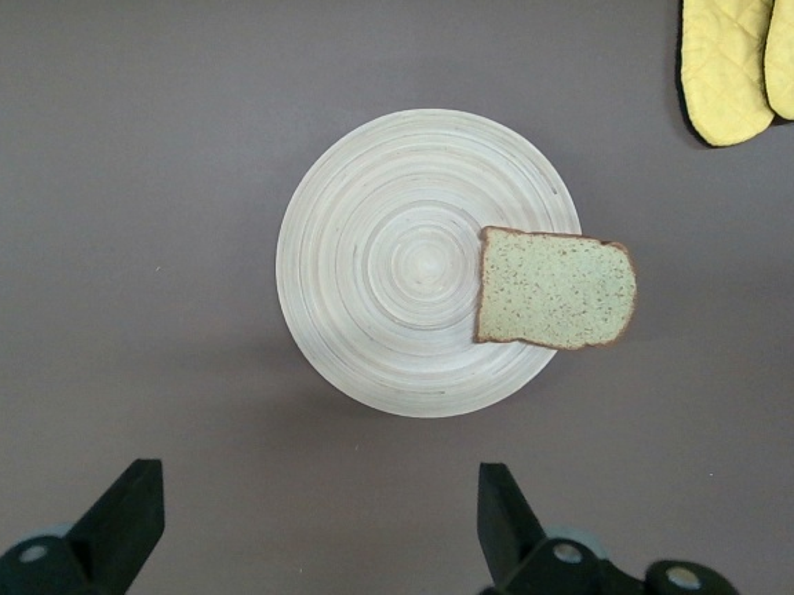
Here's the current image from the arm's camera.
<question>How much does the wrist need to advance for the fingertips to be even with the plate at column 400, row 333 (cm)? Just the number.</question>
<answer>37.9</answer>
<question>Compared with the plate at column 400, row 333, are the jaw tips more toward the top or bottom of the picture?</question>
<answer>bottom</answer>
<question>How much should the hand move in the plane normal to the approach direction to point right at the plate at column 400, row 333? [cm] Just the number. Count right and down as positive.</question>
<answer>(5.4, 3.6)</answer>
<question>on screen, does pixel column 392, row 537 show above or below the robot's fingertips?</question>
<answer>below</answer>
